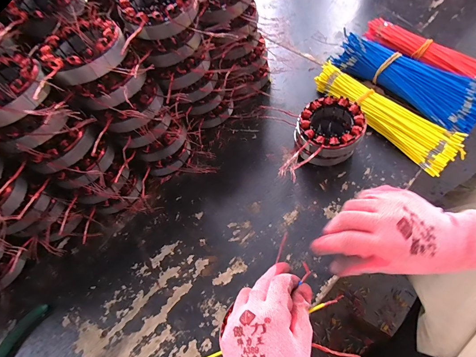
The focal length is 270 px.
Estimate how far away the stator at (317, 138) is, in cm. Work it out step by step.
Endpoints: (325, 95), (294, 181)
Real span ≈ 12.9 cm
Apparent span = √((325 - 294)² + (181 - 95)²) = 91 px
Depth = focal length · real span / apparent span = 270 · 12.9 / 91 = 38.3 cm
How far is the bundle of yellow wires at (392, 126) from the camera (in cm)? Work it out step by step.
Endpoints: (314, 79), (464, 158)
Real span ≈ 26.4 cm
Apparent span = √((464 - 314)² + (158 - 79)²) = 170 px
Depth = focal length · real span / apparent span = 270 · 26.4 / 170 = 41.9 cm
